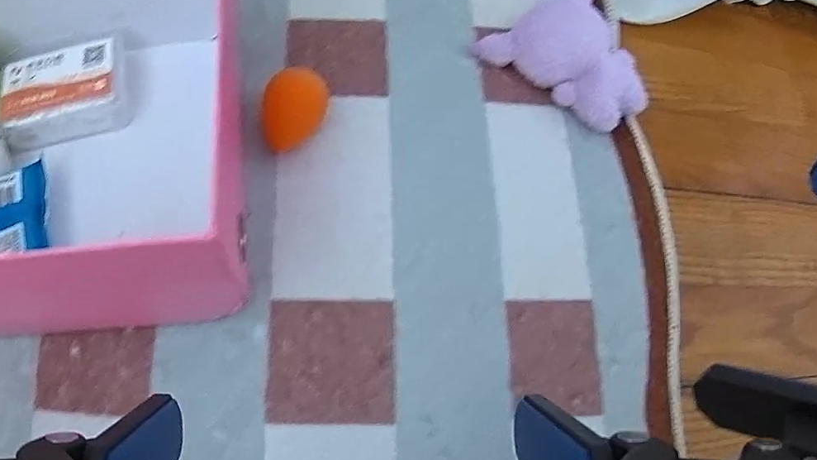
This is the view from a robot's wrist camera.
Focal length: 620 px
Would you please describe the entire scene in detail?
The photo looks down on a checked rug in grey, white and reddish brown, laid over a wooden floor. A pink box holding a few packaged items stands on the left, with an orange egg-shaped object beside it and a purple plush toy near the top right. Dark gripper parts are visible along the bottom edge.

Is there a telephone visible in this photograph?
No, there is no telephone visible.

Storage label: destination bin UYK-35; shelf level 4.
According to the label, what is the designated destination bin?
The designated destination bin is UYK-35.

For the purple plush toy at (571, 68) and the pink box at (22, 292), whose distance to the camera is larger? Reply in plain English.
It's the purple plush toy.

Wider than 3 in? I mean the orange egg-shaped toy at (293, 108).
no

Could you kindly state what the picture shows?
The picture shows a pink box, an orange egg-shaped object and a purple plush toy on a checked rug, with gripper parts in view.

